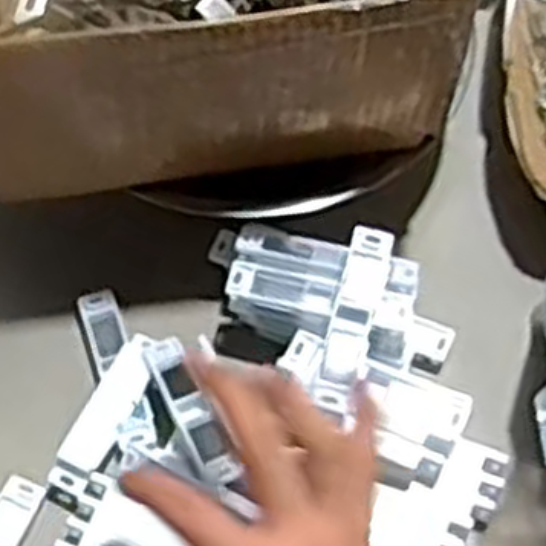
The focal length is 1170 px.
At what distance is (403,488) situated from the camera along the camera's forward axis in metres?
0.579

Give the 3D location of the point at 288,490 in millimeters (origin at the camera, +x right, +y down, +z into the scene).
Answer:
(6, 90, 485)

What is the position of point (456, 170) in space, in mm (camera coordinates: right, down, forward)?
(106, -60, 692)

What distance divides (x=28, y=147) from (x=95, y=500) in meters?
0.177

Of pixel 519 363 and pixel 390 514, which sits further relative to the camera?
pixel 519 363

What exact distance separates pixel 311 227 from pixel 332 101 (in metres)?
0.077

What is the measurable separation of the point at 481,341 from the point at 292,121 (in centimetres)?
16.5

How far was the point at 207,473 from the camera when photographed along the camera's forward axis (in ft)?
1.815

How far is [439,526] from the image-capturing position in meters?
0.573

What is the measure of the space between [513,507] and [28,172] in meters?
0.297

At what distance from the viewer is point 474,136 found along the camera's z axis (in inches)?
27.70

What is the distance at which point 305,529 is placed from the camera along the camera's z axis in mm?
479

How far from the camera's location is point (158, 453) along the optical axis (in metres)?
0.584

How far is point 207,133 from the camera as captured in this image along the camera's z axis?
584 millimetres

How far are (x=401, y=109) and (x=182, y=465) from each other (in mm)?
205

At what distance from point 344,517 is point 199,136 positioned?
0.674 feet

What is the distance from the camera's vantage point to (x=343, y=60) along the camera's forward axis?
1.772ft

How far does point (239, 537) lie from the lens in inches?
18.76

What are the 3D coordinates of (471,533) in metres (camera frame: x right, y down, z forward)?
(0.098, 0.129, 0.588)
